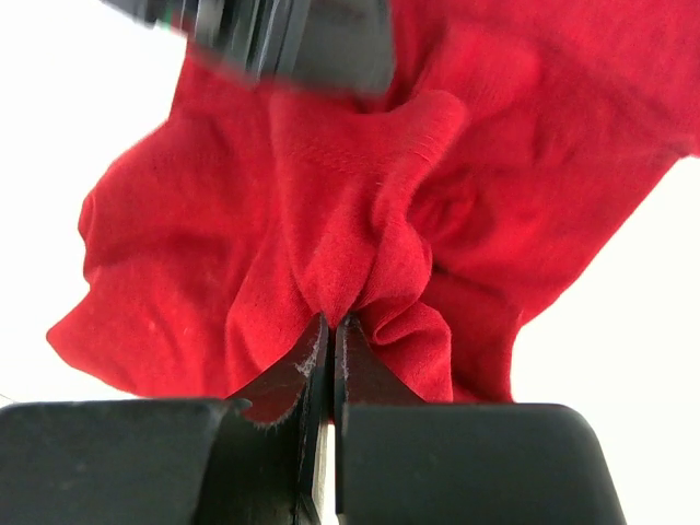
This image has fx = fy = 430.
depth to the surface at (480, 67) (mm):
186
range to the surface at (199, 77) (mm):
211
farther from viewpoint the surface at (136, 205) vs the surface at (527, 359):
surface at (527, 359)
the surface at (33, 190) camera range (mm):
269
larger camera distance the surface at (34, 384) or the surface at (35, 247):
surface at (34, 384)
d(the surface at (480, 67), the surface at (35, 247)) (mm):
295
